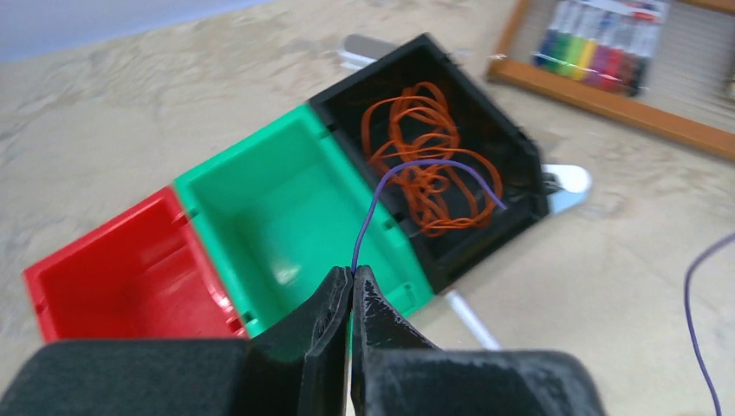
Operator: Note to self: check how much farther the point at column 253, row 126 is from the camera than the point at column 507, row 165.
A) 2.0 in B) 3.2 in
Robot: B)
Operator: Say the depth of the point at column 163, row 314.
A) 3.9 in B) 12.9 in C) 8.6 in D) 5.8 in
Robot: B)
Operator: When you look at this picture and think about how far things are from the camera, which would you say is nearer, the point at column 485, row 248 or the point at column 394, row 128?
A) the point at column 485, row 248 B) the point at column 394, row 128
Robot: A)
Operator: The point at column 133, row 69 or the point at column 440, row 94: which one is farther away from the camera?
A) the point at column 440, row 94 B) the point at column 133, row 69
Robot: B)
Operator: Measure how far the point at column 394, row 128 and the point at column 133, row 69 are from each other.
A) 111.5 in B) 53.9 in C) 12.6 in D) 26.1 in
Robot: C)
